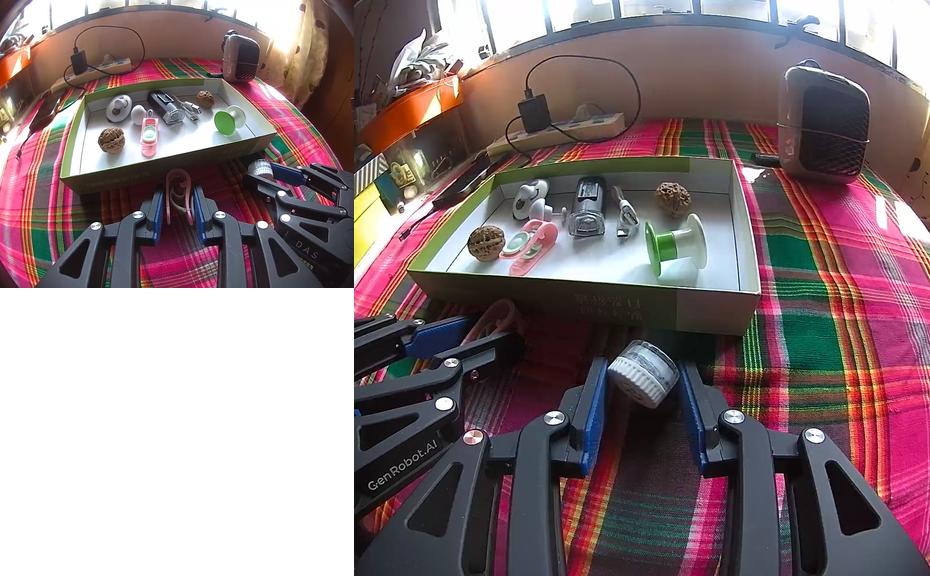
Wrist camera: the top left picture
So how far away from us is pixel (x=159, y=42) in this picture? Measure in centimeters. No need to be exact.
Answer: ~40 cm.
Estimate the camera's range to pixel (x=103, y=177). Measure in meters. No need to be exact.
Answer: ~0.10 m.
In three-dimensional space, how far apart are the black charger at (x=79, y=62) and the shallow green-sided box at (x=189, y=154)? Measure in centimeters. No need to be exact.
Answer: ~40 cm.
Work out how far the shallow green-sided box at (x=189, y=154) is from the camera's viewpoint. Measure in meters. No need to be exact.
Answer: ~0.11 m.
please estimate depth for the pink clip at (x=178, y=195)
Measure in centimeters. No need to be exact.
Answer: ~11 cm.
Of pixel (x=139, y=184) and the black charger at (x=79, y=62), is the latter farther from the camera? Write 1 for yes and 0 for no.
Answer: 1
